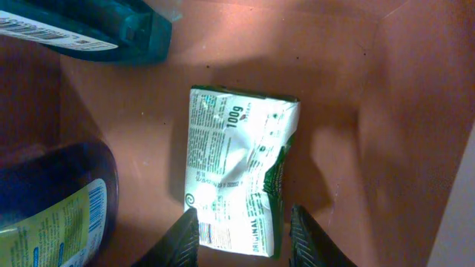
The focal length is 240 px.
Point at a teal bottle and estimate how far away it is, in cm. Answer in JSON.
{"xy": [105, 30], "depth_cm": 9.9}
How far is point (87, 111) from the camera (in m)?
0.159
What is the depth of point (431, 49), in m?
0.077
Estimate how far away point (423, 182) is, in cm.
7.3
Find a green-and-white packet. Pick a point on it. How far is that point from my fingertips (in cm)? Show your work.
Where the fingertips would meet: at (234, 221), depth ~ 9.5 cm
Green-and-white packet: at (243, 122), depth ~ 11.5 cm
Forward = object depth - fingertip depth = 11.5 - 9.5 = 2.0 cm
Right of the fingertips ~ 0.4 cm
Down from the fingertips ~ -4.0 cm
Straight-line distance = sqrt(forward**2 + right**2 + down**2) = sqrt(2.0**2 + 0.4**2 + (-4.0)**2) = 4.5 cm
